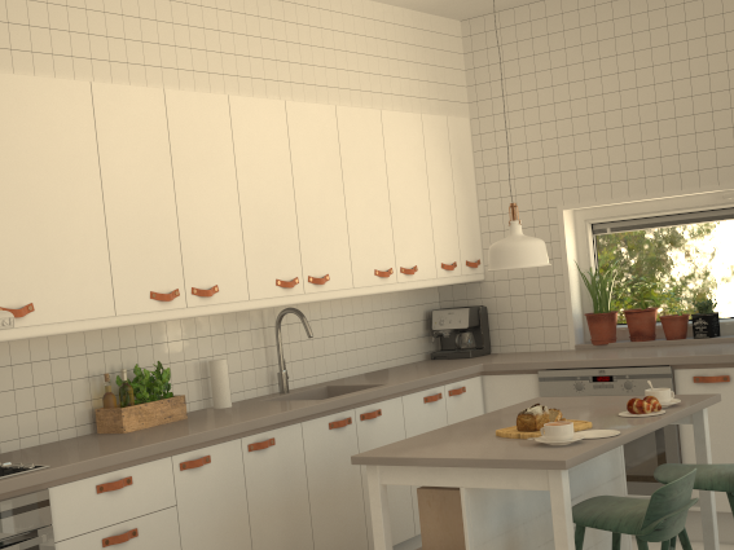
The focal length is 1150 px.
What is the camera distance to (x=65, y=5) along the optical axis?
4365 mm

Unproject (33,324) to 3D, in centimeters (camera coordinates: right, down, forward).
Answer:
(-121, 18, 409)

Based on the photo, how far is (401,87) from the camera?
6.28 meters

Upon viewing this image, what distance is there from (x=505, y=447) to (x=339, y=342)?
8.09ft

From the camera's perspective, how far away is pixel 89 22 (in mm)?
4459

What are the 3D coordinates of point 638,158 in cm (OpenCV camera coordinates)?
(145, -62, 629)

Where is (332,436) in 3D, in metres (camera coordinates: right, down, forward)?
(-0.16, 0.73, 5.13)

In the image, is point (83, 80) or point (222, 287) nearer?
point (83, 80)

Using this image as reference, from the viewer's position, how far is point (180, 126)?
481cm

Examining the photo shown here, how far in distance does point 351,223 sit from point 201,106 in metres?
1.15

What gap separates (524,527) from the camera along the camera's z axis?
4.03 metres

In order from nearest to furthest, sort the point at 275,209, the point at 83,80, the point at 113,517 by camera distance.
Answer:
the point at 113,517 → the point at 83,80 → the point at 275,209

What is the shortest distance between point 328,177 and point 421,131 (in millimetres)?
945

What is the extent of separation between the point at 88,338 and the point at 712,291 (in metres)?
3.39

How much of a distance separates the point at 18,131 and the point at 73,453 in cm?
119

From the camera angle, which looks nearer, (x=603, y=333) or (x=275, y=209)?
(x=275, y=209)

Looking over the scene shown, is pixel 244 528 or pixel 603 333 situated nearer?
pixel 244 528

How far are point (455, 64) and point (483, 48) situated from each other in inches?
7.4

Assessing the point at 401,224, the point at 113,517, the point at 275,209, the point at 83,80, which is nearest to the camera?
the point at 113,517

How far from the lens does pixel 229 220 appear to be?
198 inches

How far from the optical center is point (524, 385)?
612cm

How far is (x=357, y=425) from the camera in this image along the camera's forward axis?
5.30m

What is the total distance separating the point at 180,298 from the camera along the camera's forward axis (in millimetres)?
4729
